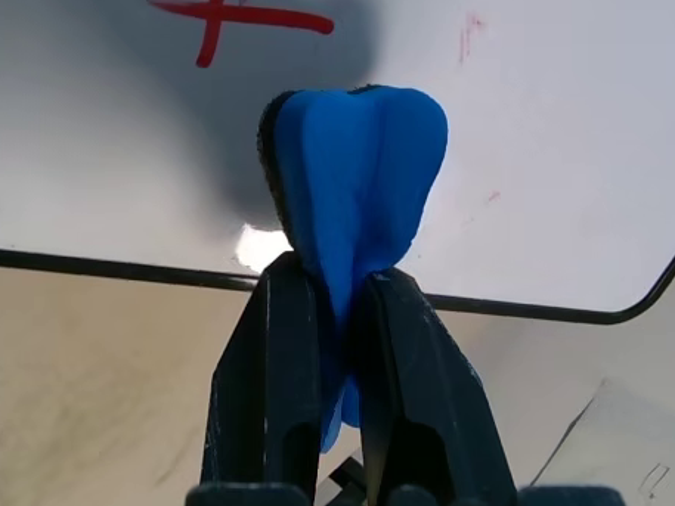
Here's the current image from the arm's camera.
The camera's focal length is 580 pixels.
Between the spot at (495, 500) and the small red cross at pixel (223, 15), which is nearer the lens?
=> spot at (495, 500)
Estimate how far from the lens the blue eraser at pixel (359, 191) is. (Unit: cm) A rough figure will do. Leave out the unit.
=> 11
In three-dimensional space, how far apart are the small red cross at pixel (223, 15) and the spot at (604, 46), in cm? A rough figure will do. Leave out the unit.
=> 10
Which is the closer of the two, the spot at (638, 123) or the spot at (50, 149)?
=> spot at (50, 149)
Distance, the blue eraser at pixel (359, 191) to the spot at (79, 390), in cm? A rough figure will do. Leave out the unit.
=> 15
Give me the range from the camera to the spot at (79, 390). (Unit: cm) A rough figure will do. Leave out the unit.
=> 20
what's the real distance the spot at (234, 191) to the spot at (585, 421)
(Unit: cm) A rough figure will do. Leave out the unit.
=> 90
